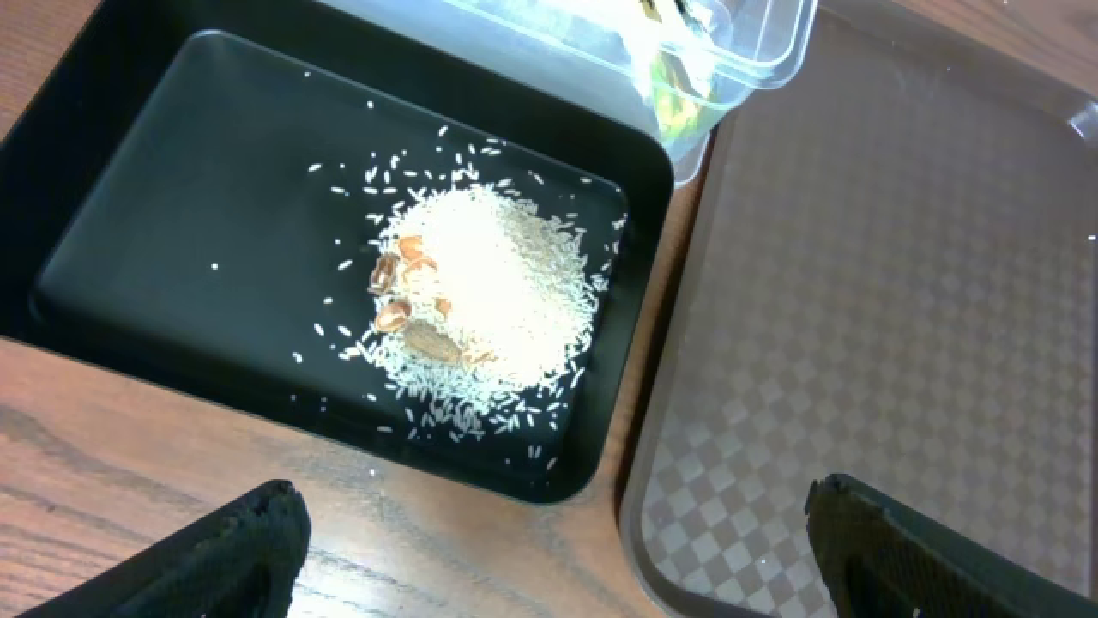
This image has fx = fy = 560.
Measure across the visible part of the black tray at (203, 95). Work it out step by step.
Actual size ≈ 27.4 cm
Opposite edges: (18, 124), (635, 321)
Size in pixels = √((635 - 18)² + (321 - 124)²) = 648 px
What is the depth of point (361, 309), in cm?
26.9
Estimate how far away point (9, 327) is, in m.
0.231
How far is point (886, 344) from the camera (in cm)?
32.5
